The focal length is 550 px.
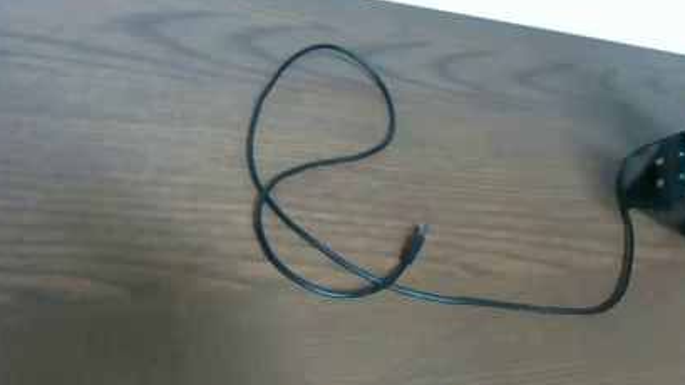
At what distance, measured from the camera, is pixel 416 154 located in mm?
495

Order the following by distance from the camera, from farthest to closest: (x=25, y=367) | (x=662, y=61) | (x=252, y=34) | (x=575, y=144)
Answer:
1. (x=662, y=61)
2. (x=575, y=144)
3. (x=252, y=34)
4. (x=25, y=367)

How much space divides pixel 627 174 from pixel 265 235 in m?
0.355

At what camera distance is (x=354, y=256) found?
0.411 metres

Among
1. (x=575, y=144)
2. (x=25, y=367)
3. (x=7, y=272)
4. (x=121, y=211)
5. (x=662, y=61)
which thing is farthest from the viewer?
(x=662, y=61)

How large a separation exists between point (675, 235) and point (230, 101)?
459 mm

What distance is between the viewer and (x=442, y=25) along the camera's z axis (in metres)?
0.636

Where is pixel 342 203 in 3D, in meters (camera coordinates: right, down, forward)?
(0.001, 0.009, 0.438)

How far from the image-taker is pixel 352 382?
350mm

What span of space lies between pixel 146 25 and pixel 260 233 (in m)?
0.229

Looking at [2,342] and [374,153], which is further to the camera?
[374,153]

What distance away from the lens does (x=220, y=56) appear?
0.502 meters

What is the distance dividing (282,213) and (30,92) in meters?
0.203

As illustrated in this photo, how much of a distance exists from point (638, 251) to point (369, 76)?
0.314 m

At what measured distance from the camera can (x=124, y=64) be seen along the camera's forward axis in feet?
1.527

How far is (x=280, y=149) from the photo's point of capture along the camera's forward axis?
45.5 cm

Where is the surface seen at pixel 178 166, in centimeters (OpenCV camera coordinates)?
(-12.0, -1.8, 41.7)

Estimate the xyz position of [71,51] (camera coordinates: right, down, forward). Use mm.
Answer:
(-214, -111, 458)

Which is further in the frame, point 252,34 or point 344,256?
point 252,34

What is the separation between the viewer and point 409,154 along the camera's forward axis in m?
0.493

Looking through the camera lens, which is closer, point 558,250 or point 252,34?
point 558,250

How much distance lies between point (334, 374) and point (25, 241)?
21.0 centimetres

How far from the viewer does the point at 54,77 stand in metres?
0.437
